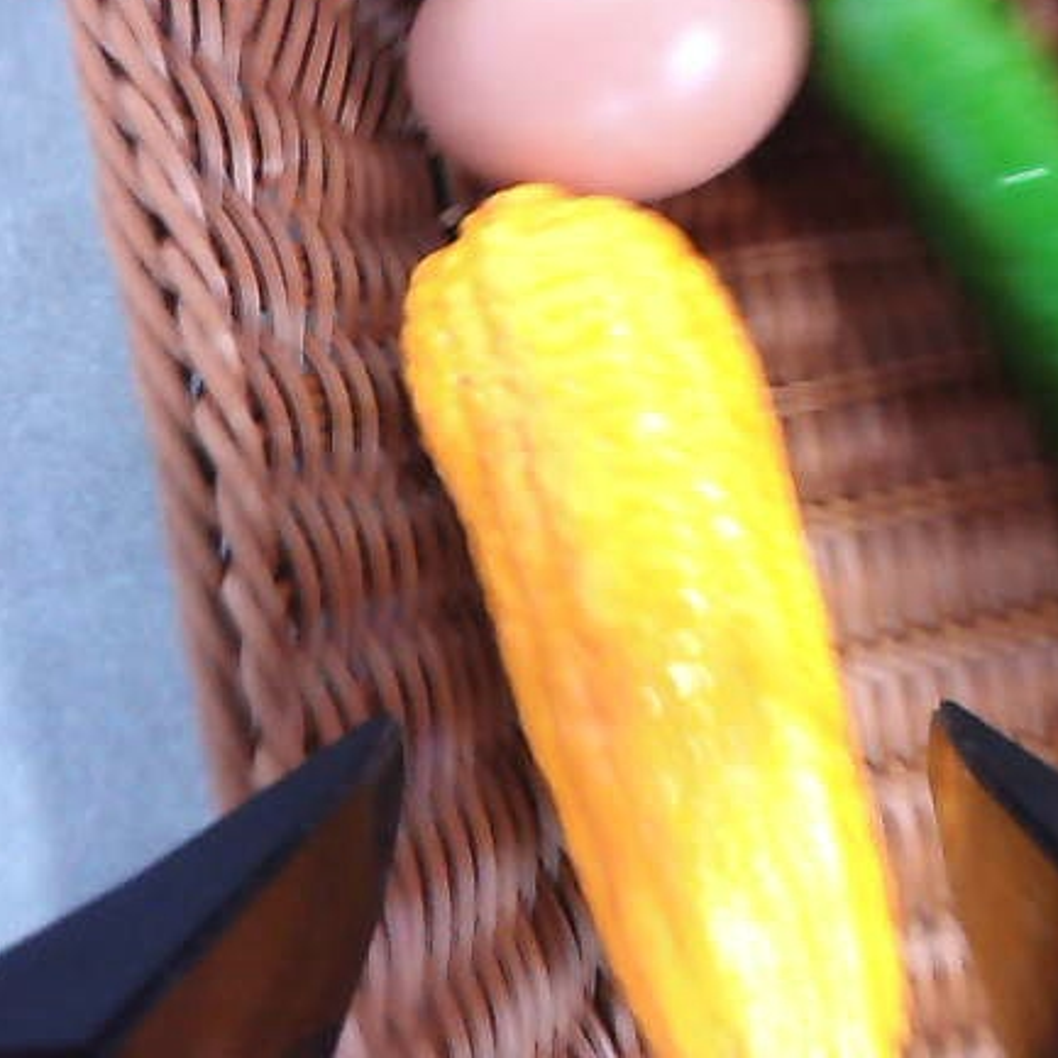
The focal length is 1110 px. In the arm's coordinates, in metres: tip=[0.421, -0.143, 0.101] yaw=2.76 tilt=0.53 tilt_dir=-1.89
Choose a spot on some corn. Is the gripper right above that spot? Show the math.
Corn: pixel (653, 866)
Spot straight below the gripper: (684, 730)
Gap right in the image ≈ -0.004 m
Gap up in the image ≈ -0.017 m
Image right, in the arm's axes = (cos(yaw), sin(yaw)) = (cos(2.76), sin(2.76)) = (-0.928, 0.372)
Image up, in the arm's axes = (-sin(yaw), cos(yaw)) = (-0.372, -0.928)
Move = gap right × image right + gap up × image up = -0.004 × (-0.928, 0.372) + (-0.017) × (-0.372, -0.928) = (0.010, 0.014) m
Target = tip + move = (0.421, -0.143) + (0.010, 0.014) = (0.431, -0.129) m
Length of the move = √(0.010² + 0.014²) = 0.017 m
Lined up (within 0.02 m)? 0.017 < 0.02, so yes
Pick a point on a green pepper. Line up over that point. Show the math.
Green pepper: pixel (1044, 301)
Spot straight below the gripper: (684, 730)
Gap right in the image ≈ 0.055 m
Gap up in the image ≈ 0.062 m
Image right, in the arm's axes = (cos(yaw), sin(yaw)) = (cos(2.76), sin(2.76)) = (-0.928, 0.372)
Image up, in the arm's axes = (-sin(yaw), cos(yaw)) = (-0.372, -0.928)
Move = gap right × image right + gap up × image up = 0.055 × (-0.928, 0.372) + 0.062 × (-0.372, -0.928) = (-0.074, -0.037) m
Target = tip + move = (0.421, -0.143) + (-0.074, -0.037) = (0.347, -0.180) m
Length of the move = √((-0.074)² + (-0.037)²) = 0.083 m
Lined up before the move (within 0.02 m)? 0.083 ≥ 0.02, so no
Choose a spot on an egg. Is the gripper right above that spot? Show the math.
Egg: pixel (607, 45)
Spot straight below the gripper: (684, 730)
Gap right in the image ≈ -0.011 m
Gap up in the image ≈ 0.096 m
Image right, in the arm's axes = (cos(yaw), sin(yaw)) = (cos(2.76), sin(2.76)) = (-0.928, 0.372)
Image up, in the arm's axes = (-sin(yaw), cos(yaw)) = (-0.372, -0.928)
Move = gap right × image right + gap up × image up = -0.011 × (-0.928, 0.372) + 0.096 × (-0.372, -0.928) = (-0.026, -0.093) m
Target = tip + move = (0.421, -0.143) + (-0.026, -0.093) = (0.395, -0.236) m
Length of the move = √((-0.026)² + (-0.093)²) = 0.097 m
Lined up (within 0.02 m)? 0.097 ≥ 0.02, so no
